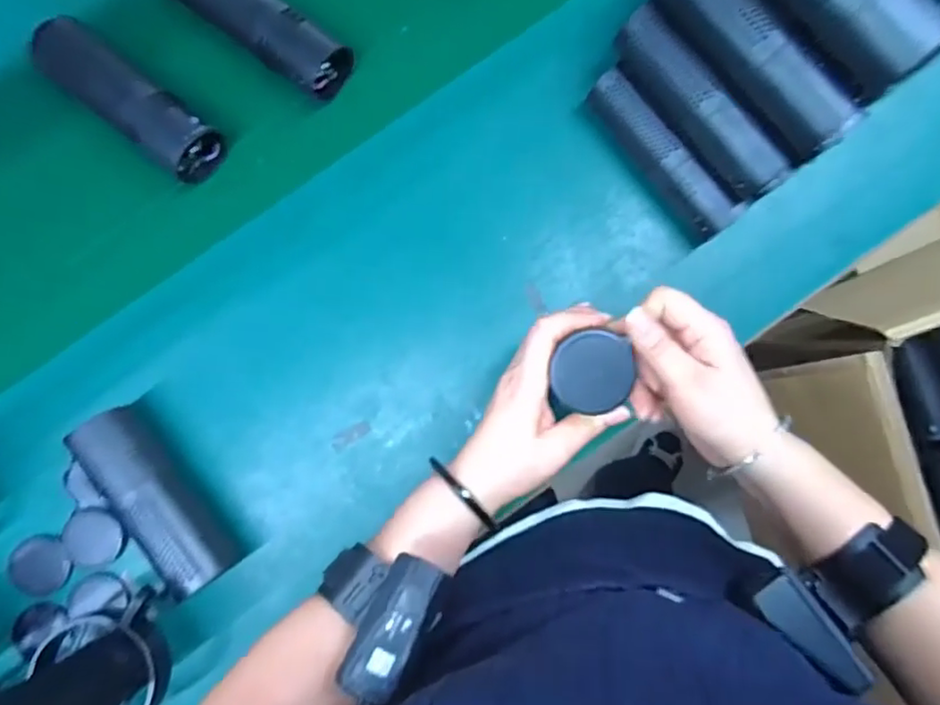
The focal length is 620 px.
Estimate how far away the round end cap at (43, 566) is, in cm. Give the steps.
Endpoints: (7, 566), (72, 566)
Real span ≈ 5.7 cm
Span in pixels = 72 - 7 = 65 px
Distance = focal length · real span / span in pixels = 620 · 5.7 / 65 = 54.4 cm
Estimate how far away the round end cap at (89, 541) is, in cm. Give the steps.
Endpoints: (60, 538), (126, 538)
Real span ≈ 5.7 cm
Span in pixels = 126 - 60 = 66 px
Distance = focal length · real span / span in pixels = 620 · 5.7 / 66 = 53.5 cm
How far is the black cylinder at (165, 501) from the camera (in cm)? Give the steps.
Endpoints: (95, 415), (216, 578)
Real span ≈ 16.9 cm
Span in pixels = √((216 - 95)² + (578 - 415)²) = 203 px
Distance = focal length · real span / span in pixels = 620 · 16.9 / 203 = 51.6 cm
